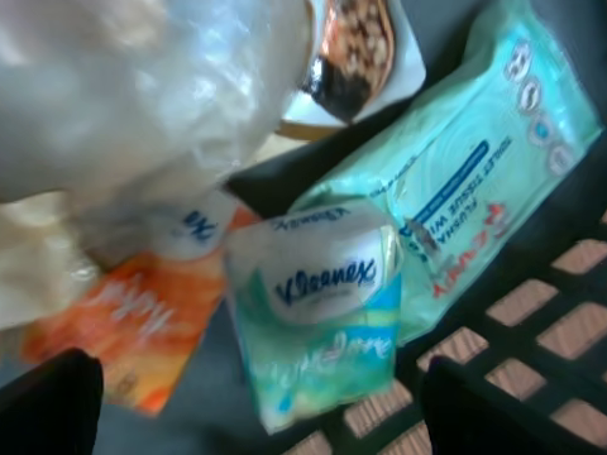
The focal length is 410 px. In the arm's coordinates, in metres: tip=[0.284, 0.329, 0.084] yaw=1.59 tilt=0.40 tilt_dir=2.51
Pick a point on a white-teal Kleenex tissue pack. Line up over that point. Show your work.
White-teal Kleenex tissue pack: pixel (320, 316)
Spot straight below the gripper: (231, 326)
Gap right in the image ≈ 0.025 m
Gap up in the image ≈ 0.005 m
Image right, in the arm's axes = (cos(yaw), sin(yaw)) = (cos(1.59), sin(1.59)) = (-0.019, 1.000)
Image up, in the arm's axes = (-sin(yaw), cos(yaw)) = (-1.000, -0.019)
Move = gap right * image right + gap up * image up = 0.025 * (-0.019, 1.000) + 0.005 * (-1.000, -0.019) = (-0.005, 0.025) m
Target = tip + move = (0.284, 0.329) + (-0.005, 0.025) = (0.279, 0.354) m
Length of the move = sqrt((-0.005)^2 + 0.025^2) = 0.025 m
Lined up to begin with (within 0.02 m)? 0.025 >= 0.02, so no
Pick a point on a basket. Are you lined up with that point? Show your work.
Basket: pixel (560, 316)
Spot straight below the gripper: (231, 326)
Gap right in the image ≈ 0.122 m
Gap up in the image ≈ -0.004 m
Image right, in the arm's axes = (cos(yaw), sin(yaw)) = (cos(1.59), sin(1.59)) = (-0.019, 1.000)
Image up, in the arm's axes = (-sin(yaw), cos(yaw)) = (-1.000, -0.019)
Move = gap right * image right + gap up * image up = 0.122 * (-0.019, 1.000) + (-0.004) * (-1.000, -0.019) = (0.002, 0.122) m
Target = tip + move = (0.284, 0.329) + (0.002, 0.122) = (0.286, 0.451) m
Length of the move = sqrt(0.002^2 + 0.122^2) = 0.122 m
Lined up (within 0.02 m)? 0.122 >= 0.02, so no
